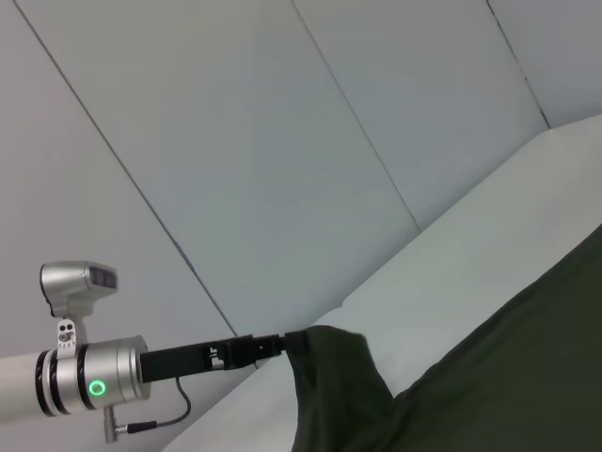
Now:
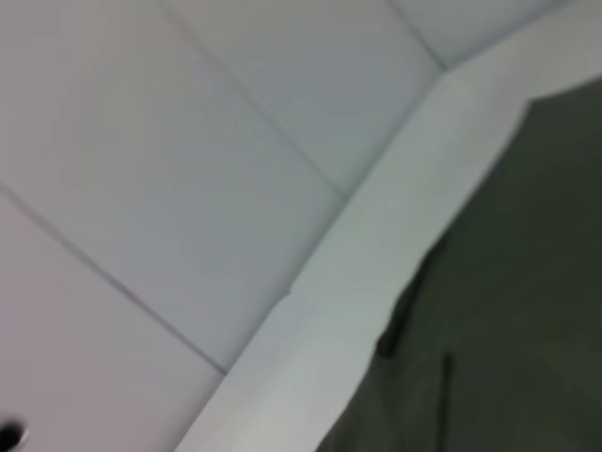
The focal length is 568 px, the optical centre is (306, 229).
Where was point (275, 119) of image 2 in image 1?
[367, 131]
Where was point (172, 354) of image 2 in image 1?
[208, 335]
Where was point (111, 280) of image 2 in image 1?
[170, 245]
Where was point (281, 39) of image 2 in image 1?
[394, 55]
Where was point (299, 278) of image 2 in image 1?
[352, 294]
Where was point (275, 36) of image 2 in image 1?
[388, 50]
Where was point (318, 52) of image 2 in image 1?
[426, 77]
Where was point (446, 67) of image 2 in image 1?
[549, 124]
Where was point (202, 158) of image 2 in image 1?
[287, 151]
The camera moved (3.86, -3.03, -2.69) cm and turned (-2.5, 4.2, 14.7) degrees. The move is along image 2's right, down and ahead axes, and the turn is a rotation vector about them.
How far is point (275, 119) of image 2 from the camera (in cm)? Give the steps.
Match in image 1: (367, 131)
Lens distortion: small
Without the rotation = (367, 131) rotated by (2.5, -4.2, -14.7) degrees = (296, 99)
Disparity in x = 296 - 275 = 21 px
Pixels from centre = 296 - 306 = -10 px
Depth = (focal length × move right - pixels from centre × move ahead) / disparity = (568 × 3.86 - (-10) × (-2.69)) / 21 = (2192.48 - 26.9) / 21 = 2165.58 / 21 = 103.1 cm
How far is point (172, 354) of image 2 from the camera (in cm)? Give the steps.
Match in image 1: (208, 335)
Lens distortion: small
Without the rotation = (208, 335) rotated by (2.5, -4.2, -14.7) degrees = (193, 338)
Disparity in x = 193 - 172 = 21 px
Pixels from centre = 193 - 306 = -113 px
Depth = (focal length × move right - pixels from centre × move ahead) / disparity = (568 × 3.86 - (-113) × (-2.69)) / 21 = (2192.48 - 303.97) / 21 = 1888.51 / 21 = 89.9 cm
